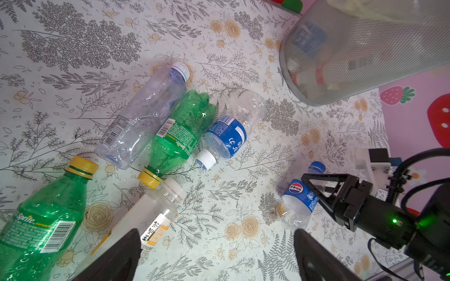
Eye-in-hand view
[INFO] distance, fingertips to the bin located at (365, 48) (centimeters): 39
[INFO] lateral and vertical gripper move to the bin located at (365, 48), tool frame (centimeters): right by 27, then up by 11
